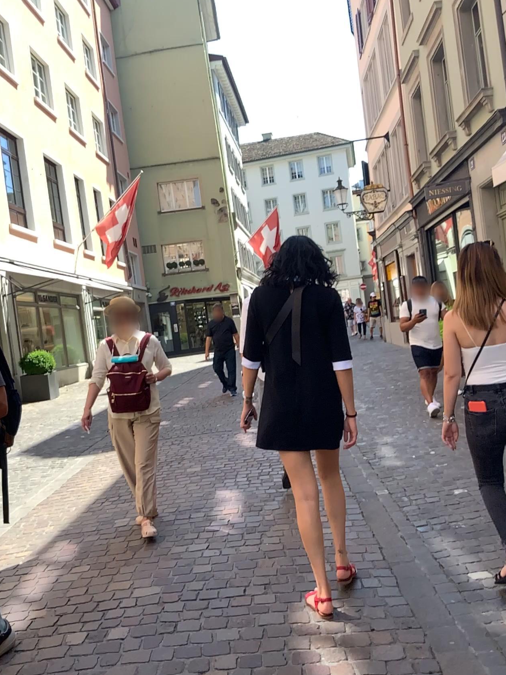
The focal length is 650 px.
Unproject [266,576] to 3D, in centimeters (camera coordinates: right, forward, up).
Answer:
(7, 329, -122)

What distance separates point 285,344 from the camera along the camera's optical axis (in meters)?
2.87

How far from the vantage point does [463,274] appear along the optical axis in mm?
2900

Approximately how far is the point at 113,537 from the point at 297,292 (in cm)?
225

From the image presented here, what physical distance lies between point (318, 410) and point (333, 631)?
0.91 metres

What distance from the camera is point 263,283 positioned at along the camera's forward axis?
299 centimetres

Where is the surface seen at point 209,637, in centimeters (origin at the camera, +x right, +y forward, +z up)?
(-18, 272, -125)

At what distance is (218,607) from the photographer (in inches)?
118

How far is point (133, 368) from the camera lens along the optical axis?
4.24m

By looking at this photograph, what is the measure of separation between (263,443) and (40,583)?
5.25 feet

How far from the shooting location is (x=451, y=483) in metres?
4.62

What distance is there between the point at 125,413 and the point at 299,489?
1689 mm

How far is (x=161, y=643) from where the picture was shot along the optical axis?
271 centimetres

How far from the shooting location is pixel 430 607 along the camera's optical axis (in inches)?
111

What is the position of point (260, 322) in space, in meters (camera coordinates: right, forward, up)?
(0.04, 3.02, 0.07)

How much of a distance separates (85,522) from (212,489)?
0.97 metres

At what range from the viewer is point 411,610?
2.82m

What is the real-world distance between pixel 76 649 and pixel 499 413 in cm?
208
